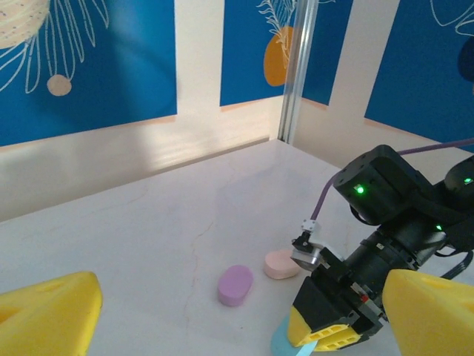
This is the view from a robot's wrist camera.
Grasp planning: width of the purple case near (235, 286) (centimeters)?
4

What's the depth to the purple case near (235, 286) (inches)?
16

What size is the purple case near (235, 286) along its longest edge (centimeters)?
6

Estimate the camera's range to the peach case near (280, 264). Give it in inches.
17

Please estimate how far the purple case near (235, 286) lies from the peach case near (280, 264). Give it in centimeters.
8

